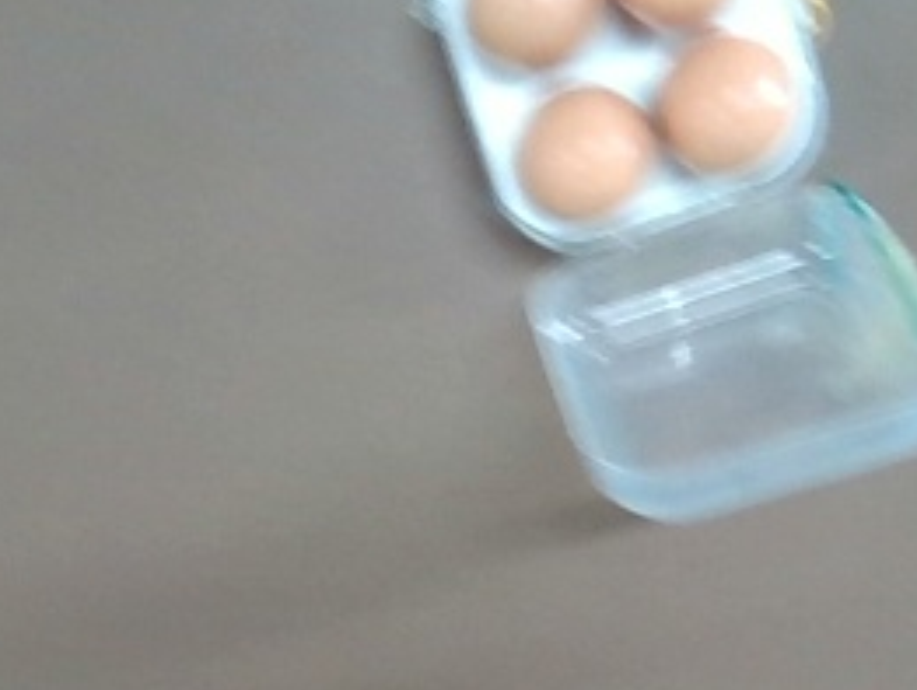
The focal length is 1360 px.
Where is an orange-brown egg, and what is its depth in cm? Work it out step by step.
Position in the image: (729, 103)
Edge pixels: (705, 173), (750, 40)
Size in the image = √((750 - 705)² + (173 - 40)²) = 140 px
Actual size ≈ 3.9 cm
Distance from the camera = focal length · actual size / size in the image = 1360 · 3.9 / 140 = 37.9 cm
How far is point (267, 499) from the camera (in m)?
0.473
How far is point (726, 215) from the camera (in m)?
0.420
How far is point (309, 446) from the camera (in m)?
0.468
